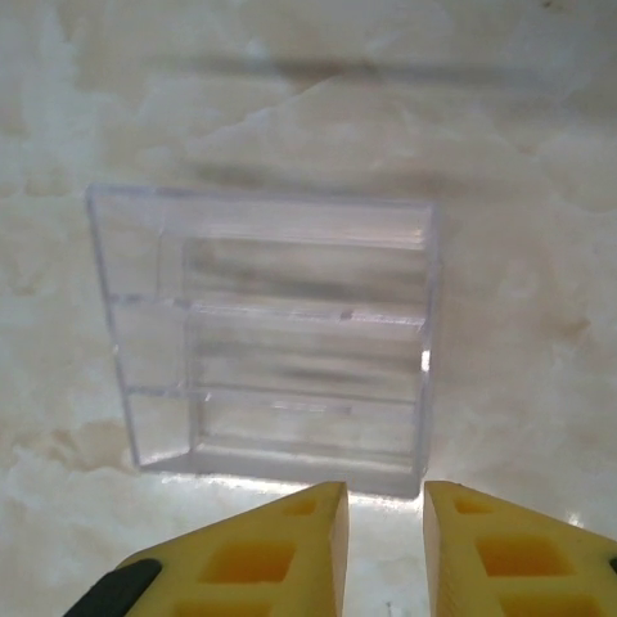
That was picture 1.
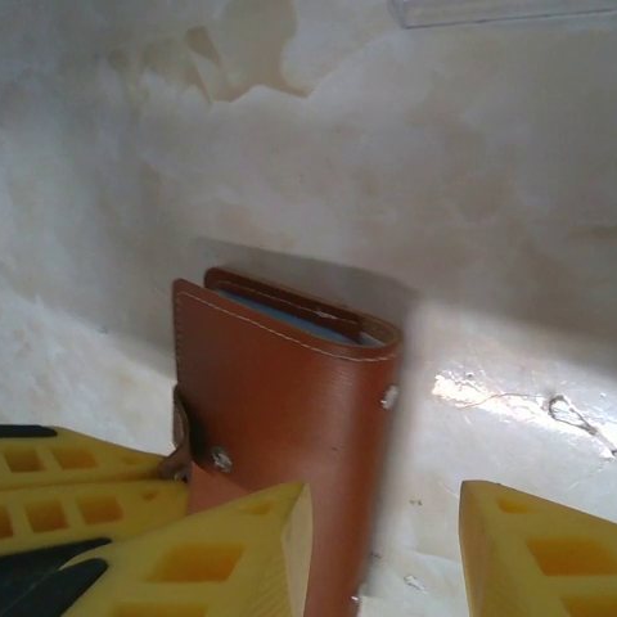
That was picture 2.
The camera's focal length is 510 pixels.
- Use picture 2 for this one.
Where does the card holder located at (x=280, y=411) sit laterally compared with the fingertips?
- Left 2.8 centimeters.
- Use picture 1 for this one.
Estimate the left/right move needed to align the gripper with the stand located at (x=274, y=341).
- Left 4.6 centimeters.
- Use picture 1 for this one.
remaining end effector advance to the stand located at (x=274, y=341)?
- 12.0 centimeters.
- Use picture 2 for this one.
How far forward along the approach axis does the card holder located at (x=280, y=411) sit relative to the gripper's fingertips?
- 4.4 centimeters.
